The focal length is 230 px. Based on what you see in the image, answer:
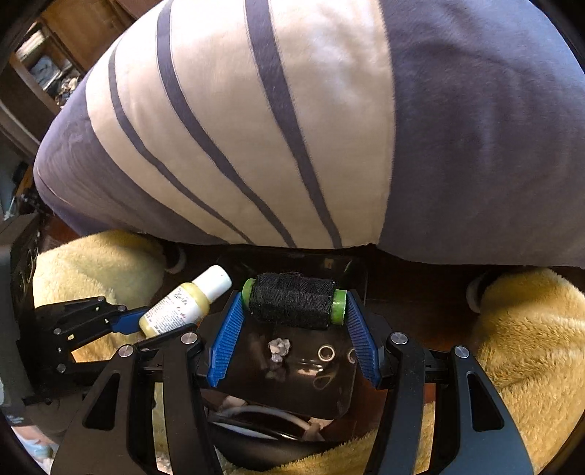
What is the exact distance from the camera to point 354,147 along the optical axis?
0.093 metres

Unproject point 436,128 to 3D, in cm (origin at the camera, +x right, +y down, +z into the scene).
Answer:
(6.0, -4.7, 7.1)

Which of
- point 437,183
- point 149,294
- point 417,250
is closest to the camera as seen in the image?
point 437,183

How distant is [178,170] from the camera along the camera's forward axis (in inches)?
5.49

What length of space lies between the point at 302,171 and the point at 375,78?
2.56 inches

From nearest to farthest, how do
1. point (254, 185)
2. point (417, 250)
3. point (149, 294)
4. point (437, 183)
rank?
point (437, 183)
point (254, 185)
point (417, 250)
point (149, 294)

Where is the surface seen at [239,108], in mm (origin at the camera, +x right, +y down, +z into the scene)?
(-24, -60, 88)

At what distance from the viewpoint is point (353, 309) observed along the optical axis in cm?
9.7

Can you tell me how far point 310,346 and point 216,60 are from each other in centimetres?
45.4

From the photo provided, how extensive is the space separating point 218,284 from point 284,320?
0.076m

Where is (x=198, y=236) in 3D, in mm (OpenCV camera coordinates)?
(-125, -6, 284)

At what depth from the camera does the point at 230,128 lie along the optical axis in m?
0.099

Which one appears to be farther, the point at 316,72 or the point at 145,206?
the point at 145,206

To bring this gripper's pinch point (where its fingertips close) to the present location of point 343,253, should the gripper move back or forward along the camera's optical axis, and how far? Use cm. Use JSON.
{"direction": "forward", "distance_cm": 12.6}

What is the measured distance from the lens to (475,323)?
347mm

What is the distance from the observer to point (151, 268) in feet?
1.437

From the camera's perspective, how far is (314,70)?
0.067m

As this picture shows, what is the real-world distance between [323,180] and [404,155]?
0.048 metres

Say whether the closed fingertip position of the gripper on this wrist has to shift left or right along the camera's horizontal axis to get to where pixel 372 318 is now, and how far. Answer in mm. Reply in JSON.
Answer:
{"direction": "right", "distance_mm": 33}

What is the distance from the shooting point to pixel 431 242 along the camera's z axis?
0.539ft

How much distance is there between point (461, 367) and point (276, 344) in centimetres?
42.2

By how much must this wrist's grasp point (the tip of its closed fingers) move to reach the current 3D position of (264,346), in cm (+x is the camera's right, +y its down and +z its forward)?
(-5.6, 18.2, 29.6)

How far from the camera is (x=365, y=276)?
0.782 ft

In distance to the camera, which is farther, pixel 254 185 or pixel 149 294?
pixel 149 294

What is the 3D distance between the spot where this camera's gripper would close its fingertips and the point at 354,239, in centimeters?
10.5

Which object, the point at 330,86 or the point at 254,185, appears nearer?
the point at 330,86

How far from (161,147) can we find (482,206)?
20.4 centimetres
